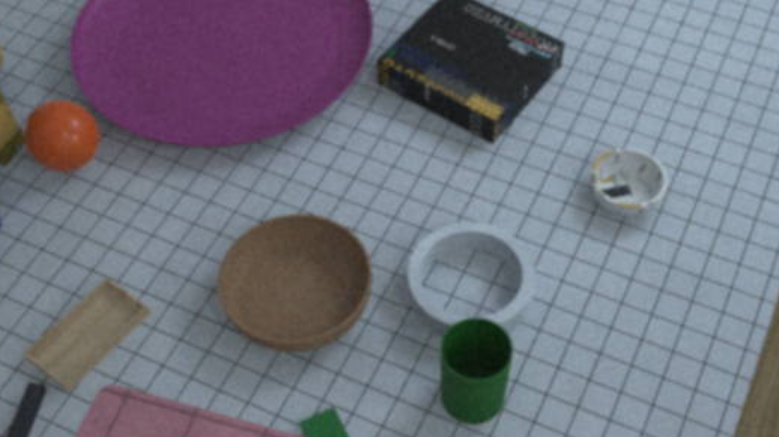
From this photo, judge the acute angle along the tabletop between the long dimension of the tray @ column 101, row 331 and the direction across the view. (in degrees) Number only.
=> 52
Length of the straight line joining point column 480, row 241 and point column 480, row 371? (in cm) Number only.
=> 11.0
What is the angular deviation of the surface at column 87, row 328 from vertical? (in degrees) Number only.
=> 90
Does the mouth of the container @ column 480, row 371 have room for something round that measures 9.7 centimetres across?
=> no
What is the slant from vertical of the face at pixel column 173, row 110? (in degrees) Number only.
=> 90
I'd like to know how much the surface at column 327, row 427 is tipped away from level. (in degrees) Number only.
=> 0
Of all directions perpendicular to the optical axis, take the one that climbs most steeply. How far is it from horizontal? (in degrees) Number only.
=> 37
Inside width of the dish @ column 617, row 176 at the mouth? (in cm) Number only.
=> 5.4
